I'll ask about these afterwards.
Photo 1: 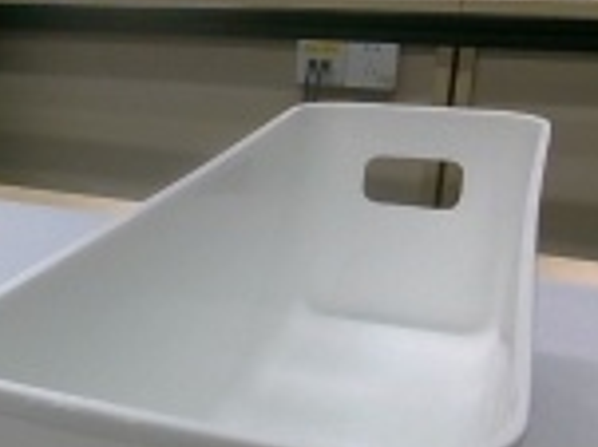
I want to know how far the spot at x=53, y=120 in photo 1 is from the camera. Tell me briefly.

I'd estimate 1.76 meters.

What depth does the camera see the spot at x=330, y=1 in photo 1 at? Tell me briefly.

That's 1.30 meters.

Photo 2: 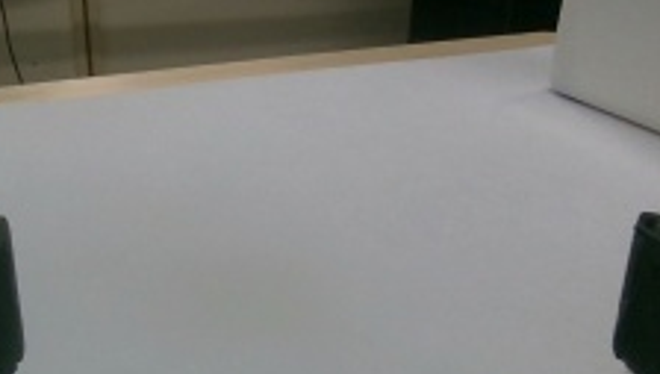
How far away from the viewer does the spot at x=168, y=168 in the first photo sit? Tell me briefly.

Around 1.72 meters.

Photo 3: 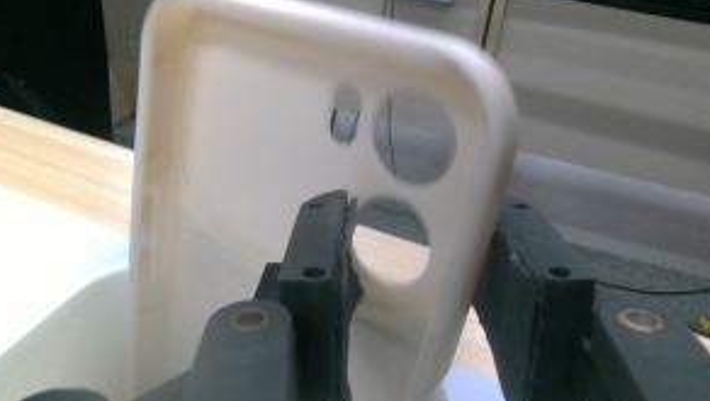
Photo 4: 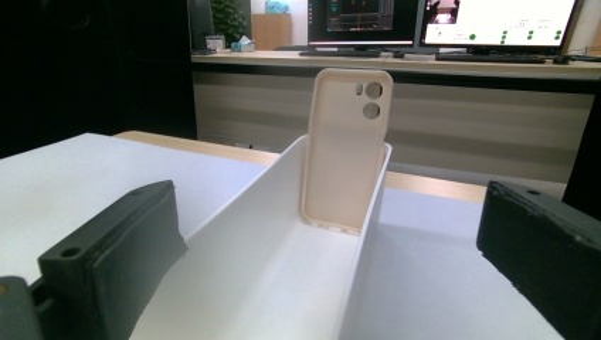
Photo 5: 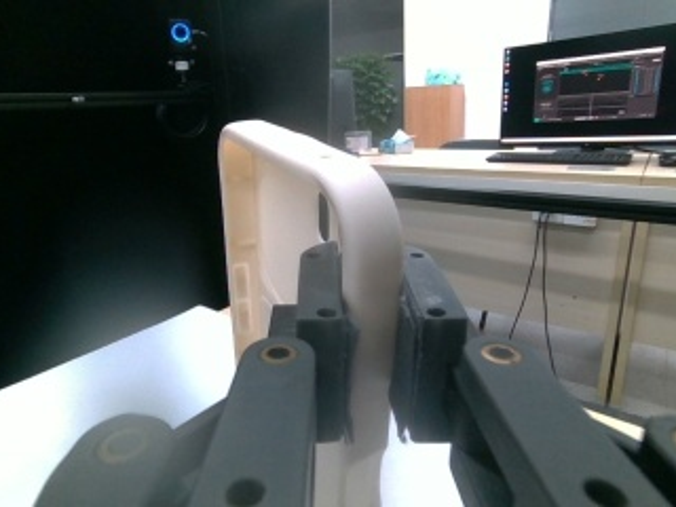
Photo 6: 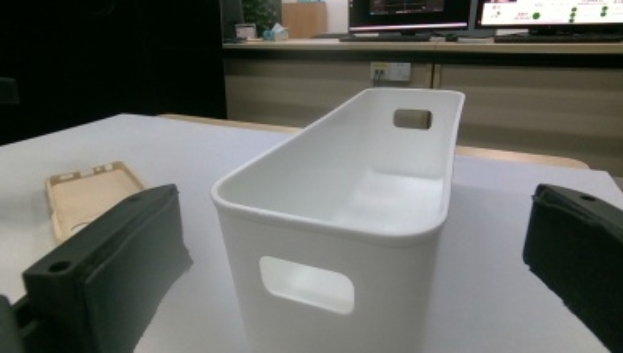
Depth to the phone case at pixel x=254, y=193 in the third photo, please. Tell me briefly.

The depth is 0.11 meters.

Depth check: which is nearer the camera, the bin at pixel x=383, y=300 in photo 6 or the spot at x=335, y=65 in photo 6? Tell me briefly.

the bin at pixel x=383, y=300 in photo 6

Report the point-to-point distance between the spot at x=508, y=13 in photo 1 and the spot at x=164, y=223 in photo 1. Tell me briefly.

Somewhere around 1.00 meters.

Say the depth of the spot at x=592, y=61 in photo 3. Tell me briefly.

Depth: 1.19 meters.

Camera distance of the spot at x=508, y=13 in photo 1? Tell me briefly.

Estimated at 1.17 meters.

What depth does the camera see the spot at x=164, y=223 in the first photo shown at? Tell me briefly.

That's 0.24 meters.

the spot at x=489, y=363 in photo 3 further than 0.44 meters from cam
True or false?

False

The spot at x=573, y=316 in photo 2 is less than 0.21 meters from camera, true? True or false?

False

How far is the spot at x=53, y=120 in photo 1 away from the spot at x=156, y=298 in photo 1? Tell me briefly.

Somewhere around 1.61 meters.

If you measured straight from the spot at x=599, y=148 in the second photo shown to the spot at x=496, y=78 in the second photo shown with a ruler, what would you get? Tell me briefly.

About 0.13 meters apart.

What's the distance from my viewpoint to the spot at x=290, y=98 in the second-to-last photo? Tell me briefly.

The spot at x=290, y=98 in the second-to-last photo sits about 1.45 meters away.

